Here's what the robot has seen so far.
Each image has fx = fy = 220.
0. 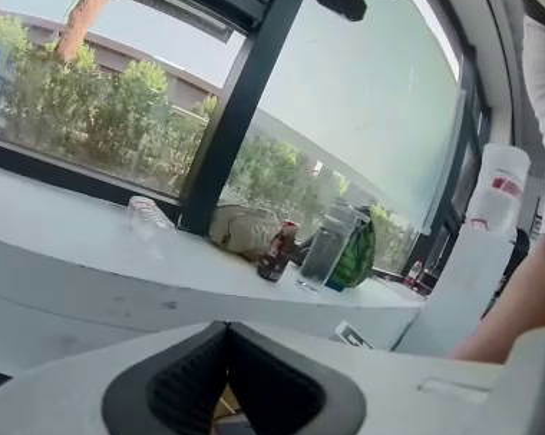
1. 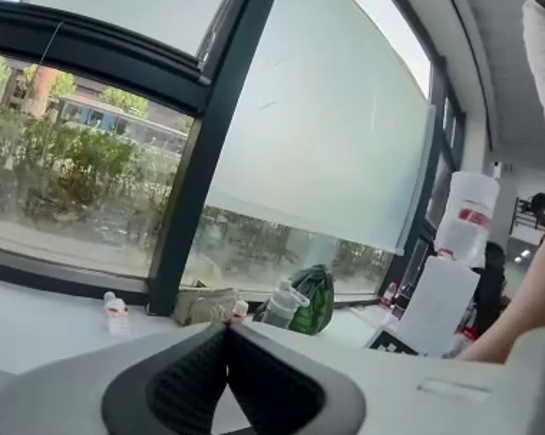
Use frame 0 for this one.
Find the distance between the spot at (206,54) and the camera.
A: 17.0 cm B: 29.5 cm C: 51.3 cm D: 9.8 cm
C
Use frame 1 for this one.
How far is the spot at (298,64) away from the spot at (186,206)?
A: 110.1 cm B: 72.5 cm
B
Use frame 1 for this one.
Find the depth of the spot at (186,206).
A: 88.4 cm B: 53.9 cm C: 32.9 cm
B
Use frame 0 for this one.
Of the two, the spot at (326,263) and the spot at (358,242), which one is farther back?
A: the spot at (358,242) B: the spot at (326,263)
A
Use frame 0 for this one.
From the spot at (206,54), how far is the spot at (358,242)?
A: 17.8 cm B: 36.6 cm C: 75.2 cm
C
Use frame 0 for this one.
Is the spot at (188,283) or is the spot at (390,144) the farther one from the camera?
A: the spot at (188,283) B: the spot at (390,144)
B
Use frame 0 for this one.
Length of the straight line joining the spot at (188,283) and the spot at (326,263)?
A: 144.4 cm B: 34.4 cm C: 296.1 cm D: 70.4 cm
B
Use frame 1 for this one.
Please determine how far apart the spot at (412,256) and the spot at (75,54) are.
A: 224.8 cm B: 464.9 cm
A
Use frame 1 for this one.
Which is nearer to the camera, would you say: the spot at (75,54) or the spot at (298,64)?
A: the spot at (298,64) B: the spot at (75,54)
B
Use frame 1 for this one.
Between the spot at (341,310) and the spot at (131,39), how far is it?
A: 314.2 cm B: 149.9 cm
B
